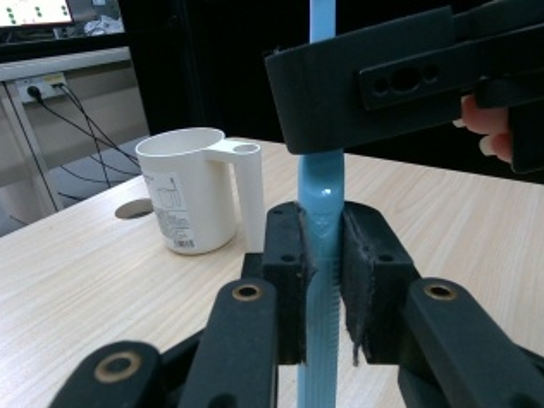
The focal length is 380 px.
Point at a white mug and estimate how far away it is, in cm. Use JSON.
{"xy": [185, 155], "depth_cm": 29.0}
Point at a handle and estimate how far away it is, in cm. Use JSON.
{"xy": [238, 152], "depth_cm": 28.7}
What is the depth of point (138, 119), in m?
1.676
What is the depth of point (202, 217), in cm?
32.0
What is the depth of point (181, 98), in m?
1.336
